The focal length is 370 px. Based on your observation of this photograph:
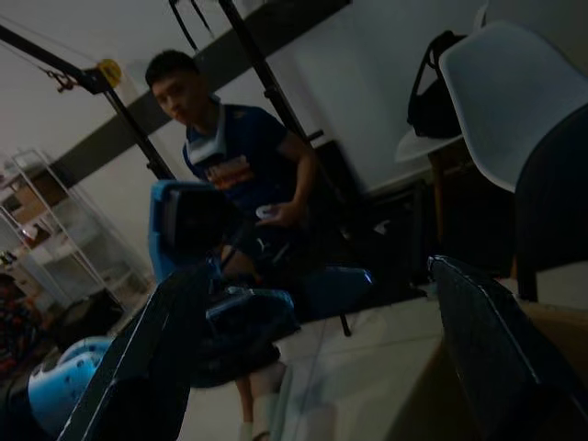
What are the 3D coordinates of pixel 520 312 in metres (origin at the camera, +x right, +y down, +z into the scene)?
(0.046, 0.020, 0.075)

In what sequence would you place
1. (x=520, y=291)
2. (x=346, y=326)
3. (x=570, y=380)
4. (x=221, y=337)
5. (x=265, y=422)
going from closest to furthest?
(x=570, y=380)
(x=221, y=337)
(x=520, y=291)
(x=265, y=422)
(x=346, y=326)

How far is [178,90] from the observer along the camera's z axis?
1.179 m

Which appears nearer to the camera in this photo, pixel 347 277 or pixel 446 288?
pixel 446 288

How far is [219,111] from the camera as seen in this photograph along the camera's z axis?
1259mm

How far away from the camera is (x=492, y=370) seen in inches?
2.91

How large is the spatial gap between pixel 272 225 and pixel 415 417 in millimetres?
876

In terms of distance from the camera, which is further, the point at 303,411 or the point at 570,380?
the point at 303,411

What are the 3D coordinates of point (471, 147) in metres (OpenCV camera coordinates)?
(0.467, -0.173, 0.975)

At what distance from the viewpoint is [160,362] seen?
2.80 inches

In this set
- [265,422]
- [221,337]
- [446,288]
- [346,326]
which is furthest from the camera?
[346,326]

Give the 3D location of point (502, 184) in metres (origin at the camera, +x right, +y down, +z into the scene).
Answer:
(0.498, -0.070, 0.887)

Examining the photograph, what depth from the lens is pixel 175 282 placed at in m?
0.088

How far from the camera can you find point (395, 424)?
0.342 m

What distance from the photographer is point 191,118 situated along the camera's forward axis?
1236 millimetres

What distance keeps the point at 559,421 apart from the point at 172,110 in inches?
50.54

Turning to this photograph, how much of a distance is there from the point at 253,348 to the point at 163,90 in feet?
3.719

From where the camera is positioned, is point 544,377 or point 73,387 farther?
point 73,387

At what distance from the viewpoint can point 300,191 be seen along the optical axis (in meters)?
1.247

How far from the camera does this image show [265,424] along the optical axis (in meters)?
0.920

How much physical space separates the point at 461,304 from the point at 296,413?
3.921 ft

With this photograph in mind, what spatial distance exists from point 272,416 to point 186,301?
976 mm

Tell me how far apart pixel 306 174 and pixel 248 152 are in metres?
0.209
